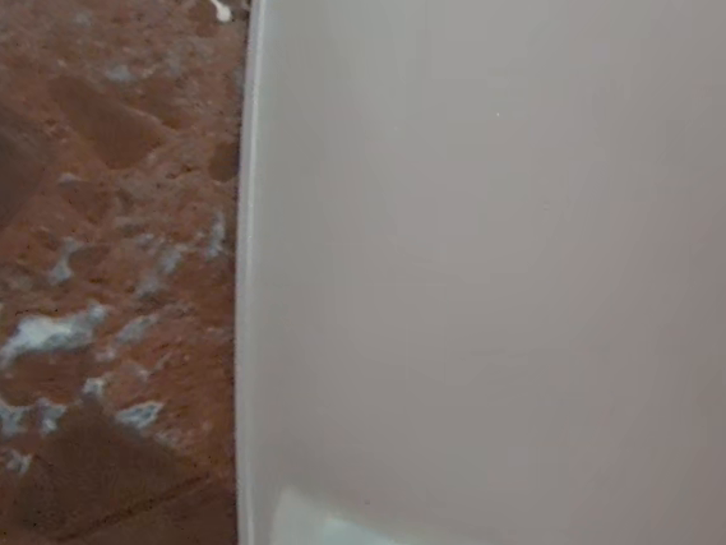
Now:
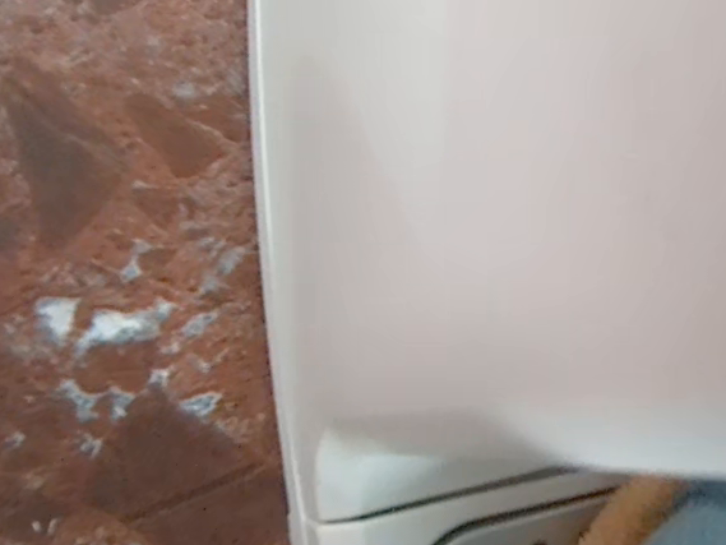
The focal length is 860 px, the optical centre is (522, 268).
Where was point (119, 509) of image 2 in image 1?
[51, 530]
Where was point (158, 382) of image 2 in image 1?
[93, 392]
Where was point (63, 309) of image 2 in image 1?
out of view
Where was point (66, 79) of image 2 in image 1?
out of view
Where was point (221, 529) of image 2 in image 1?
out of view
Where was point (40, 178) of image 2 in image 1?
out of view
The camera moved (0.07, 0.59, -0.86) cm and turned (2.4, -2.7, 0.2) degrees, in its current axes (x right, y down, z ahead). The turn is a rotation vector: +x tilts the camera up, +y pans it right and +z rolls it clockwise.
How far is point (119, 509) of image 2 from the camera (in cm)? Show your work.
In image 1: (51, 530)
Lens distortion: small, but non-square pixels can throw off triangulation
Depth by eye ≈ 13.7 cm
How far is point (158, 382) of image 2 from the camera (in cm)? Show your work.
In image 1: (93, 392)
Lens distortion: small, but non-square pixels can throw off triangulation
Depth by eye ≈ 14.1 cm
